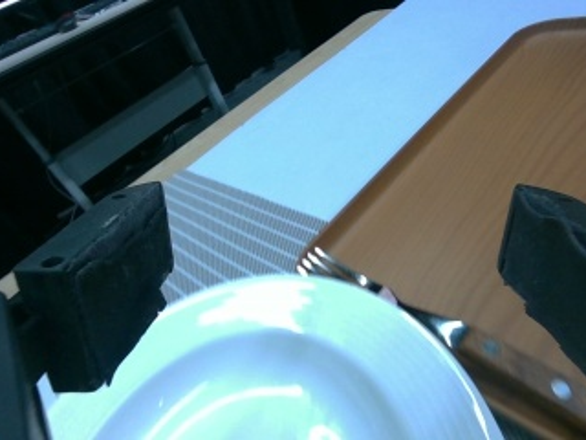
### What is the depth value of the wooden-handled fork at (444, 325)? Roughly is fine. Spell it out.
One hundred seventy-seven millimetres.

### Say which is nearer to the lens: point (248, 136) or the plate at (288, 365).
The plate at (288, 365).

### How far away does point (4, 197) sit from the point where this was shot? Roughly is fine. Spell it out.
One thousand four hundred sixty millimetres.

